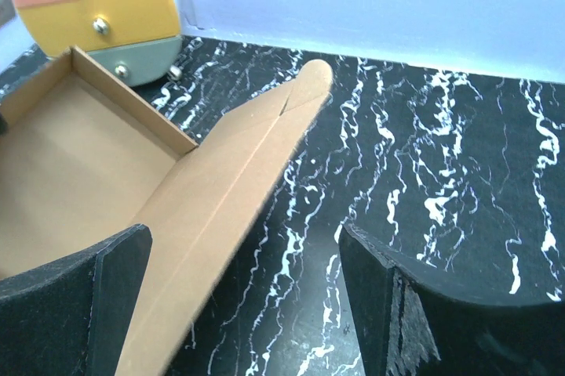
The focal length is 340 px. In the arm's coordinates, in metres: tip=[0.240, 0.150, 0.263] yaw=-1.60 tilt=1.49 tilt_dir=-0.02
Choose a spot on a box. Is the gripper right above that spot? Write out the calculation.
Box: pixel (94, 168)
Spot straight below the gripper: (281, 347)
Offset right in the image ≈ -0.223 m
Offset up in the image ≈ 0.201 m
Image right, in the arm's axes = (cos(yaw), sin(yaw)) = (cos(-1.60), sin(-1.60)) = (-0.029, -1.000)
Image up, in the arm's axes = (-sin(yaw), cos(yaw)) = (1.000, -0.029)
Move = offset right · image right + offset up · image up = -0.223 · (-0.029, -1.000) + 0.201 · (1.000, -0.029) = (0.207, 0.217) m
New position = tip + move = (0.240, 0.150) + (0.207, 0.217) = (0.447, 0.367) m
Distance to move = √(0.207² + 0.217²) = 0.300 m
Lined up (within 0.02 m)? 0.300 ≥ 0.02, so no
